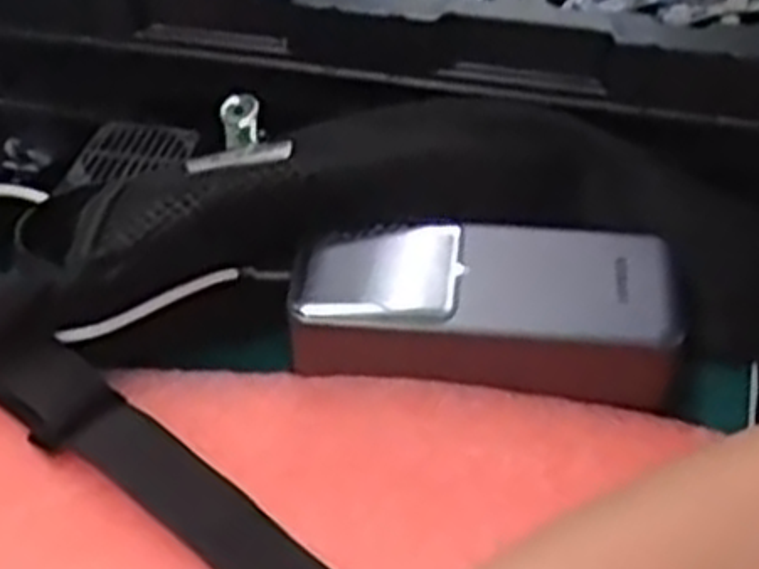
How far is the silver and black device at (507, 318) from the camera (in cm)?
41.5
